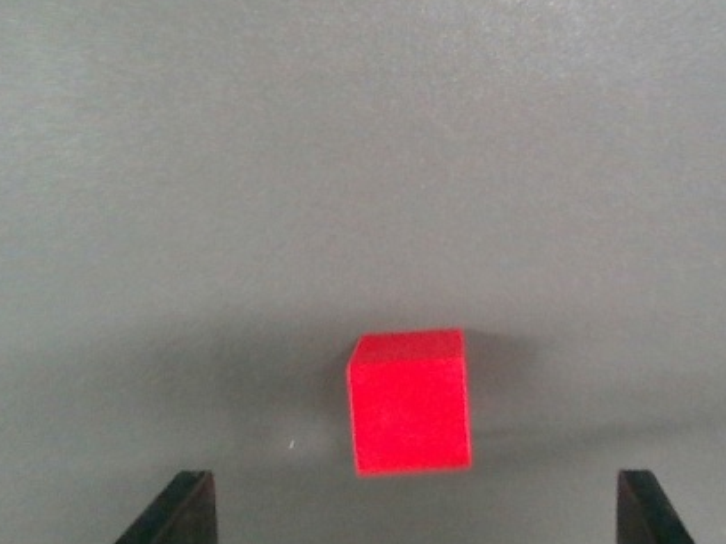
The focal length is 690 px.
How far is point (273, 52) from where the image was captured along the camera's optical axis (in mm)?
227

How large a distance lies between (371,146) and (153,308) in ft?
0.302

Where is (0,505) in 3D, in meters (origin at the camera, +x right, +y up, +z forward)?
(-0.127, -0.083, 0.261)

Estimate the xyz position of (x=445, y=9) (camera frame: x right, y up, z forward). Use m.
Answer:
(0.027, 0.085, 0.219)

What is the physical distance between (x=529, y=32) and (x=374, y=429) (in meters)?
0.134

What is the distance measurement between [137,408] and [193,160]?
8.8cm

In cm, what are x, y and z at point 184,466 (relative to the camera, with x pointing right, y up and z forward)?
(-6.2, -6.8, 25.2)

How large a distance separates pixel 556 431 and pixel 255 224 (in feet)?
0.412

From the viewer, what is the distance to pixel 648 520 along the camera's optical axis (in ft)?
0.400

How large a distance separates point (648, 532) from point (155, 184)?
7.26 inches

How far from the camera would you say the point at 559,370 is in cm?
23.3

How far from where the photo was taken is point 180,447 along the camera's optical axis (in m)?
0.251

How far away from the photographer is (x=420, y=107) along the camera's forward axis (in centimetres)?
22.5

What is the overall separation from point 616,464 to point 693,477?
0.028 metres

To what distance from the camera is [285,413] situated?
0.245 metres

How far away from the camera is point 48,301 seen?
248 millimetres

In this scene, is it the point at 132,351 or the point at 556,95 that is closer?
the point at 556,95

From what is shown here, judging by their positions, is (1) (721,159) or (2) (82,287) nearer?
(1) (721,159)

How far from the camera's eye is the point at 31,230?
245 millimetres

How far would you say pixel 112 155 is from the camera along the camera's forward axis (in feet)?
0.780
